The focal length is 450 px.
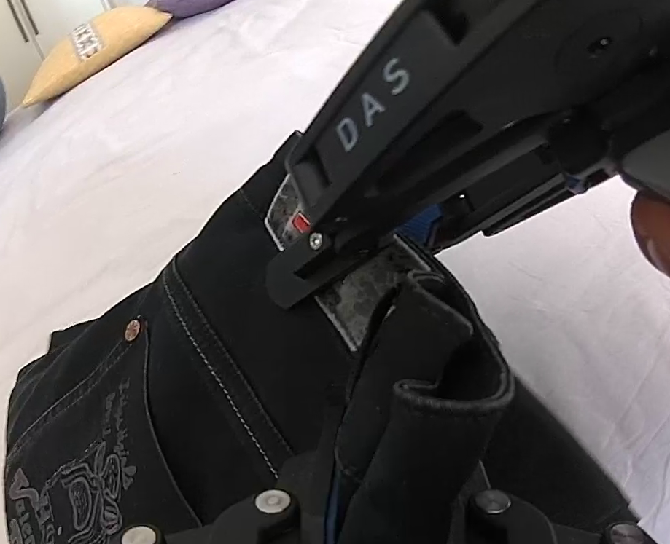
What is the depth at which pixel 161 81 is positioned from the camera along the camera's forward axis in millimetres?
602

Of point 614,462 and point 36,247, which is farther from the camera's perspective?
point 36,247

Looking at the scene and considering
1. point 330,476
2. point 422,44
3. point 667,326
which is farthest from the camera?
point 667,326

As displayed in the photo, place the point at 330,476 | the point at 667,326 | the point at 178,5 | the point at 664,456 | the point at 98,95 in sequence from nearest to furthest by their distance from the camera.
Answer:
1. the point at 330,476
2. the point at 664,456
3. the point at 667,326
4. the point at 98,95
5. the point at 178,5

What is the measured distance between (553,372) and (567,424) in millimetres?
24

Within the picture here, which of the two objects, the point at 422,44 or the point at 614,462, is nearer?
the point at 422,44

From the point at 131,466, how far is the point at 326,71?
410 millimetres

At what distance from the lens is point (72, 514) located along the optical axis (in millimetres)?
147

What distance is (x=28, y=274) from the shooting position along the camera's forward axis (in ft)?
1.170

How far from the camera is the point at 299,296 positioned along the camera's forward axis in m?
0.145

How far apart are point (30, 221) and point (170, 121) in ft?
0.683

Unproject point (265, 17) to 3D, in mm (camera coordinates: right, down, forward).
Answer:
(-134, -461, 700)

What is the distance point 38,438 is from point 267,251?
16.0 centimetres

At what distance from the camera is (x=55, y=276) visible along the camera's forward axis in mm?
335

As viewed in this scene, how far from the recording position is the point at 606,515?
0.100 metres

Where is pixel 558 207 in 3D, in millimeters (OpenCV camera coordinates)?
(122, -37, 221)

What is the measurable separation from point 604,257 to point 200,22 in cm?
99.2

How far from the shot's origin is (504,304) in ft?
0.631

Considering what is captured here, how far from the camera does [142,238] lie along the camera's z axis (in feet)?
1.067

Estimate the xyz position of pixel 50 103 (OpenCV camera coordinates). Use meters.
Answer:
(-0.731, -0.431, 0.902)

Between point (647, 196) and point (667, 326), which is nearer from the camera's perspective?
point (647, 196)

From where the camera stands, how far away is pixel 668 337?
153 millimetres

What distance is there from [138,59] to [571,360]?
97.3cm
